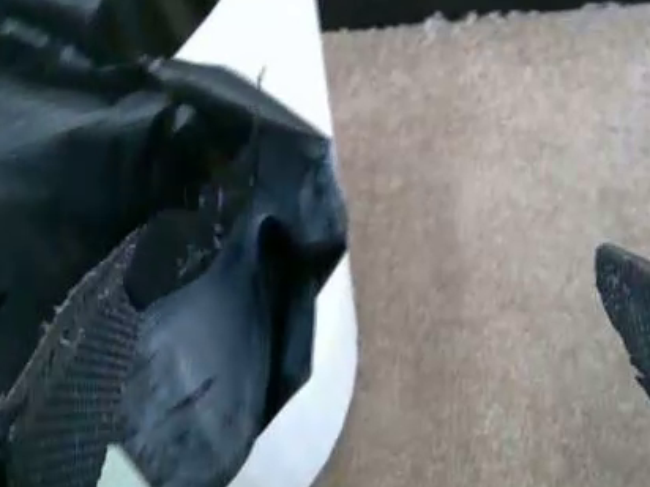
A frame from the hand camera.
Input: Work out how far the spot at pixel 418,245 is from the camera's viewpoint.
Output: Approx. 41.9 centimeters
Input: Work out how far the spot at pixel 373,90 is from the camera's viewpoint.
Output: Approx. 51.2 centimeters
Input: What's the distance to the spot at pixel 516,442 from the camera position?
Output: Approx. 33.5 centimeters
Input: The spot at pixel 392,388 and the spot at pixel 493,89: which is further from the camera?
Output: The spot at pixel 493,89
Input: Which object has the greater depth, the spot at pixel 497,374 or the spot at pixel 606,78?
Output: The spot at pixel 606,78
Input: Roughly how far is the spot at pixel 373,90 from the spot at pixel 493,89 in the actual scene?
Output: Approx. 11.3 centimeters
